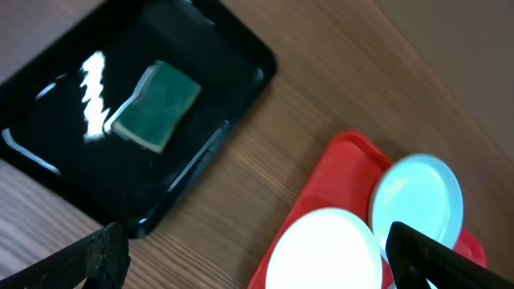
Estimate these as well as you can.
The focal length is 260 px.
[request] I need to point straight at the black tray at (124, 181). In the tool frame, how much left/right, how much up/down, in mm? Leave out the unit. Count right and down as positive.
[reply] [-147, 90]
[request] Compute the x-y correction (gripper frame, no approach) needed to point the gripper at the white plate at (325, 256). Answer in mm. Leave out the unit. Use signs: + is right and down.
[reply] [97, 230]
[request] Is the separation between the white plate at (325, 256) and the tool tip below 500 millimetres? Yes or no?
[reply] Yes.
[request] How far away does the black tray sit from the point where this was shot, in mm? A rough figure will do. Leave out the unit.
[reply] 287
